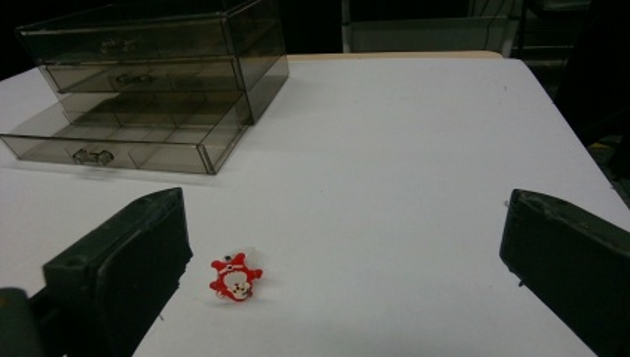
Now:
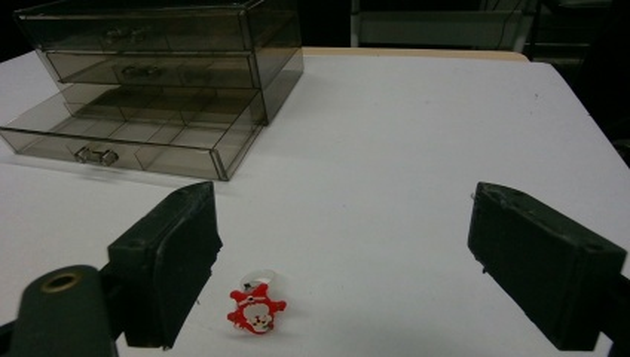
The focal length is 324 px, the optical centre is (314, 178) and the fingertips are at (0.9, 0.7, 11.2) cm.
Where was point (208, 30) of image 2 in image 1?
[195, 38]
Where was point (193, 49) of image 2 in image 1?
[182, 56]
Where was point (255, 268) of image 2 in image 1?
[237, 245]
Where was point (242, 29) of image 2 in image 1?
[225, 35]
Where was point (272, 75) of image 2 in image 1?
[256, 77]
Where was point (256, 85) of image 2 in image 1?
[240, 87]
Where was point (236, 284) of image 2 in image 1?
[218, 256]
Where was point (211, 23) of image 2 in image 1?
[197, 31]
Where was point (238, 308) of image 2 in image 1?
[219, 277]
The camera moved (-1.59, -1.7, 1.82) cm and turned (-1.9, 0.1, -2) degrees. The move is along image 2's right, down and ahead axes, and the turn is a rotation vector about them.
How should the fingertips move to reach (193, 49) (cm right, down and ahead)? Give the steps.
Match in image 1: (182, 56)
Lens distortion: small, but there's too little parallax to triangulate reliably
Depth by eye ~ 27.6 cm
Right of the camera = (x - centre x) * depth / focal length = (193 - 314) * 27.6 / 324 = -10.3 cm
Down from the camera = (y - centre y) * depth / focal length = (49 - 178) * 27.6 / 324 = -11.0 cm
Offset = (right, down, depth) - fingertips = (-10.3, -11.0, 27.6) - (0.9, 0.7, 11.2) = (-11.2, -11.7, 16.4) cm
Between the fingers? no
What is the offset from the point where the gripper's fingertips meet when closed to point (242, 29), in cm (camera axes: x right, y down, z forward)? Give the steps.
Match in image 1: (225, 35)
Lens distortion: small
Without the rotation = (225, 35) rotated by (1.9, -0.1, 2) degrees = (228, 19)
Parallax in x = 228 - 242 = -14 px
Pixels from centre = 228 - 314 = -86 px
Depth = (focal length * move right - pixels from centre * move ahead) / parallax = (324 * (-1.59) - (-86) * 1.82) / (-14) = (-515.16 - (-156.52)) / (-14) = -358.64 / (-14) = 25.6 cm
Right of the camera = (x - centre x) * depth / focal length = (242 - 314) * 25.6 / 324 = -5.7 cm
Down from the camera = (y - centre y) * depth / focal length = (29 - 178) * 25.6 / 324 = -11.8 cm
Offset = (right, down, depth) - fingertips = (-5.7, -11.8, 25.6) - (0.9, 0.7, 11.2) = (-6.6, -12.5, 14.4) cm
Between the fingers? no
